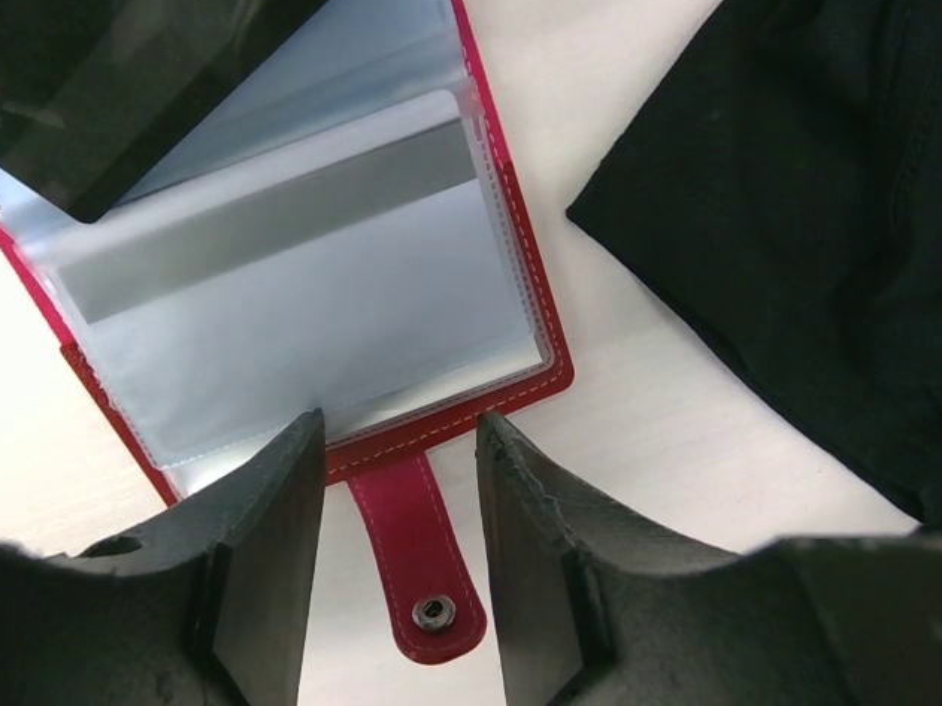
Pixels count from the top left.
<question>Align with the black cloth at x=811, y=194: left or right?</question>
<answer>Right</answer>
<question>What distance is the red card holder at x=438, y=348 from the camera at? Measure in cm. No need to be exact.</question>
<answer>14 centimeters</answer>
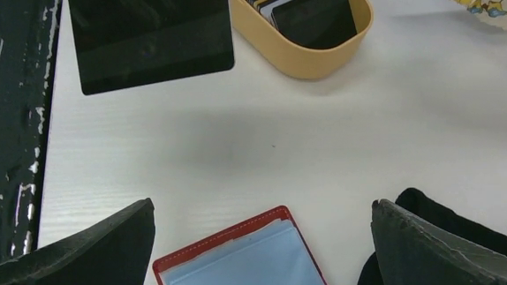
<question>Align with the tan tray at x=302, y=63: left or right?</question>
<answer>Right</answer>
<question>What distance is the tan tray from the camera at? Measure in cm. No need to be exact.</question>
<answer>32 centimeters</answer>
